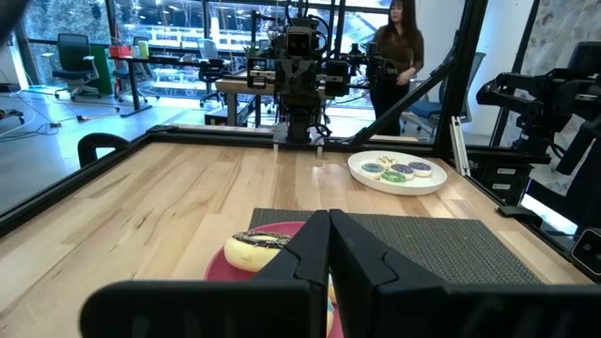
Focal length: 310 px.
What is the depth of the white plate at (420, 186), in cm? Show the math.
True size ≈ 18.6 cm
Opposite edges: (349, 165), (444, 181)
Apparent size = √((444 − 349)² + (181 − 165)²) = 96 px
Depth = focal length × true size ÷ apparent size = 310 × 18.6 ÷ 96 = 60.1 cm
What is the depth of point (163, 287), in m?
0.035
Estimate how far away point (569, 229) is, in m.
2.493
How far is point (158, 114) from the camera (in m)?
3.948
